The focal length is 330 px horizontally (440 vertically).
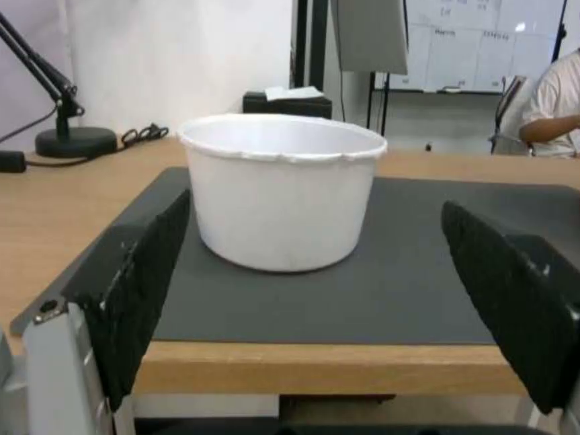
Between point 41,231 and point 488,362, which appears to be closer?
point 488,362

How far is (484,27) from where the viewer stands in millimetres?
2750

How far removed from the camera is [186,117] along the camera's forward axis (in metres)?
0.845

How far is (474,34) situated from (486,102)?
0.525m

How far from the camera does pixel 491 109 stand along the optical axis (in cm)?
306.7

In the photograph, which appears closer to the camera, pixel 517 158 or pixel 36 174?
pixel 36 174

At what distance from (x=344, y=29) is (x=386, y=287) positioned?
6.105 ft

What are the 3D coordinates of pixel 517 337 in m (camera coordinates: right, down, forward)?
(0.062, 0.025, 0.089)

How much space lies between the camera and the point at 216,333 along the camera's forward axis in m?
0.265

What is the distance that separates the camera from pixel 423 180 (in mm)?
649

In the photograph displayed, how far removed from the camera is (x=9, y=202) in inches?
17.37

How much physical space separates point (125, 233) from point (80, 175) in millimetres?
549

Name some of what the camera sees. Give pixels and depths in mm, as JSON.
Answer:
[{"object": "white bowl", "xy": [281, 189], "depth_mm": 289}]

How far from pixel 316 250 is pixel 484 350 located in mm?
161

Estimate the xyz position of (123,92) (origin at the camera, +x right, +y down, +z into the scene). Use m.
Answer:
(-0.424, -0.241, 0.823)

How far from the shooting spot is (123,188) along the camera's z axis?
515mm

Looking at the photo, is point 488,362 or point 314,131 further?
point 314,131

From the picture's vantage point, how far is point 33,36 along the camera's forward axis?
743 millimetres
